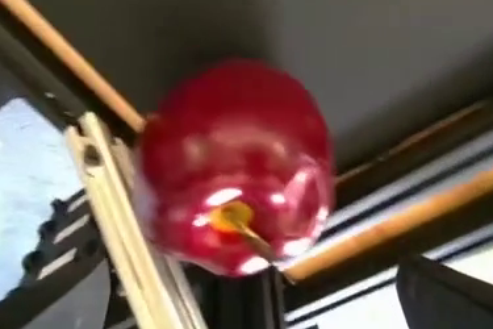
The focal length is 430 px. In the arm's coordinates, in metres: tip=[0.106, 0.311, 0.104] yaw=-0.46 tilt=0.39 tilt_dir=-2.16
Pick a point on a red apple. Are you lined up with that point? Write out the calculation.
Red apple: pixel (237, 167)
Going straight down, the gripper lands at: (260, 212)
Gap right in the image ~ -0.008 m
Gap up in the image ~ 0.013 m
Image right, in the arm's axes = (cos(yaw), sin(yaw)) = (cos(-0.46), sin(-0.46)) = (0.896, -0.444)
Image up, in the arm's axes = (-sin(yaw), cos(yaw)) = (0.444, 0.896)
Move = gap right * image right + gap up * image up = -0.008 * (0.896, -0.444) + 0.013 * (0.444, 0.896) = (-0.001, 0.015) m
Goal = tip + move = (0.106, 0.311) + (-0.001, 0.015) = (0.105, 0.326) m
Length of the move = sqrt((-0.001)**2 + 0.015**2) = 0.015 m
Lined up (within 0.02 m)? 0.015 < 0.02, so yes
